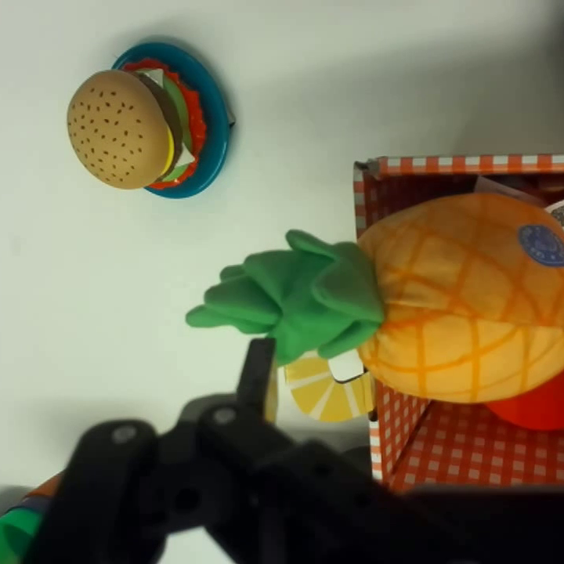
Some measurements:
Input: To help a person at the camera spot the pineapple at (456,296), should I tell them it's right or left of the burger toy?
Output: right
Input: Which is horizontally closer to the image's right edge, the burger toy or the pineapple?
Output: the pineapple
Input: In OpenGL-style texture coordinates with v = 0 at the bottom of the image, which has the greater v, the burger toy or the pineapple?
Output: the burger toy
